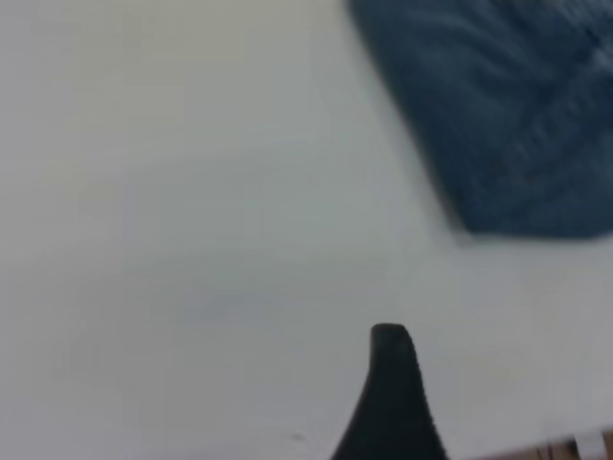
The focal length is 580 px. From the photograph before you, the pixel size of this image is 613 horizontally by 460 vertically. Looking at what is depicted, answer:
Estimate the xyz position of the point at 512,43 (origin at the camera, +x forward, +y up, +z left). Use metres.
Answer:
(0.550, 0.180, -0.186)

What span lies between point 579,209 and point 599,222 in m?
0.019

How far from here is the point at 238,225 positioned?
453 millimetres

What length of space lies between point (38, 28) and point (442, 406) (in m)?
0.455

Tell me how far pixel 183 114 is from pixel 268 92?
0.247 feet

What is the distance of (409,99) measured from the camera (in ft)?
1.664

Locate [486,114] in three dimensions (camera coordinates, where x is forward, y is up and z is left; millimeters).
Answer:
(508, 106, -149)

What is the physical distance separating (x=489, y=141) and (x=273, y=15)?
227 millimetres

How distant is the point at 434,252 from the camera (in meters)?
0.458

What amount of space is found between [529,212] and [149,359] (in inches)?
12.36

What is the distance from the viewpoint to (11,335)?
15.93 inches

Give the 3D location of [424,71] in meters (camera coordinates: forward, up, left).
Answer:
(0.521, 0.146, -0.099)

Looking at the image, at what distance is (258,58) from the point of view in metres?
0.521

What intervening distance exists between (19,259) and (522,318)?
1.219ft

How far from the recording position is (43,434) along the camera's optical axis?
37.9 cm

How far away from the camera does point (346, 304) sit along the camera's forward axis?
43.5cm

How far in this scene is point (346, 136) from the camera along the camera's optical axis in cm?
49.6

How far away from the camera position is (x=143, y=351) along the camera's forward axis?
0.408m
